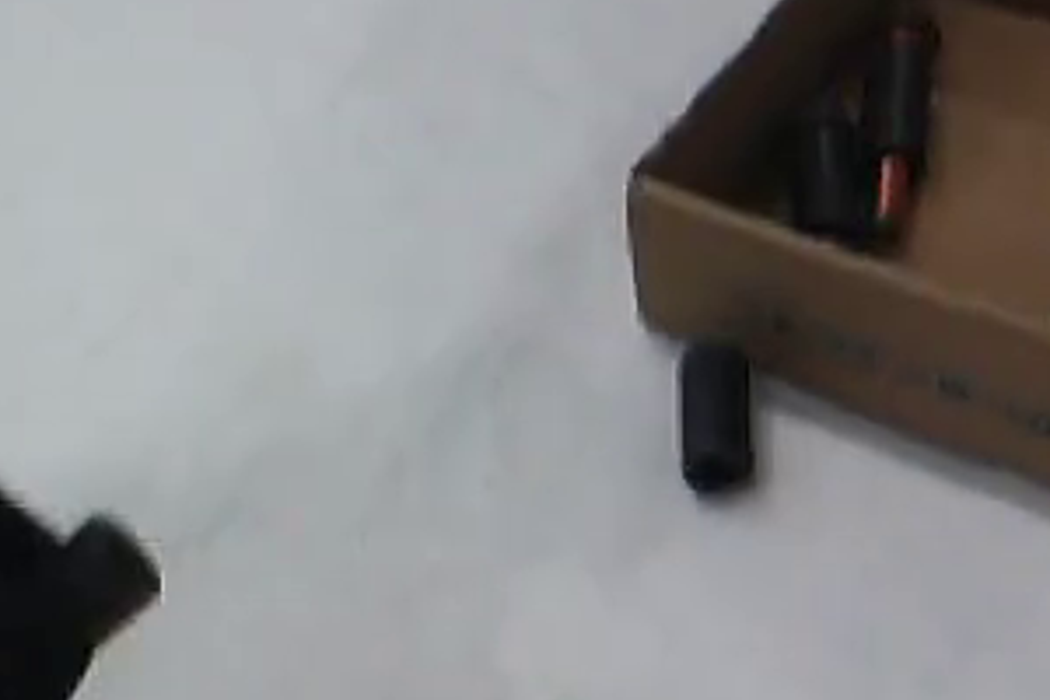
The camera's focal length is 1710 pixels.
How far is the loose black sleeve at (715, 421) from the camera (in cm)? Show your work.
Actual span ~ 4.0 cm
Edges: (712, 340), (719, 494)
Span in pixels = sqrt((719 - 712)**2 + (494 - 340)**2) = 154 px
Depth = focal length * actual span / span in pixels = 1710 * 4.0 / 154 = 44.4 cm
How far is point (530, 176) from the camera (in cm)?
49.8
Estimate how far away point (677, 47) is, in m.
0.512
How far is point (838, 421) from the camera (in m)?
0.434
